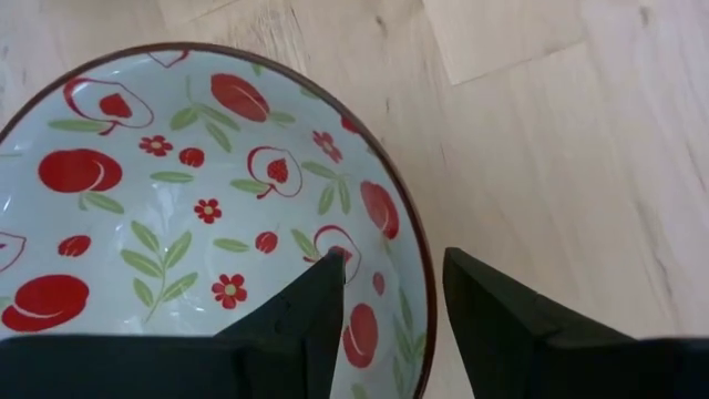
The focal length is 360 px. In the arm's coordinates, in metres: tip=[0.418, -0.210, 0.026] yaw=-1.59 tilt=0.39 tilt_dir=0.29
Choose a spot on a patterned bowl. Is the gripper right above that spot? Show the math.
Patterned bowl: pixel (195, 171)
Going straight down, the gripper lands at: (390, 261)
Gap right in the picture ≈ -0.066 m
Gap up in the picture ≈ 0.029 m
Picture right, in the arm's axes = (cos(yaw), sin(yaw)) = (cos(-1.59), sin(-1.59)) = (-0.019, -1.000)
Picture up, in the arm's axes = (-sin(yaw), cos(yaw)) = (1.000, -0.019)
Move = gap right × picture right + gap up × picture up = -0.066 × (-0.019, -1.000) + 0.029 × (1.000, -0.019) = (0.030, 0.065) m
New position = tip + move = (0.418, -0.210) + (0.030, 0.065) = (0.448, -0.145) m
Distance to move = √(0.030² + 0.065²) = 0.072 m
Lined up (within 0.02 m)? 0.072 ≥ 0.02, so no
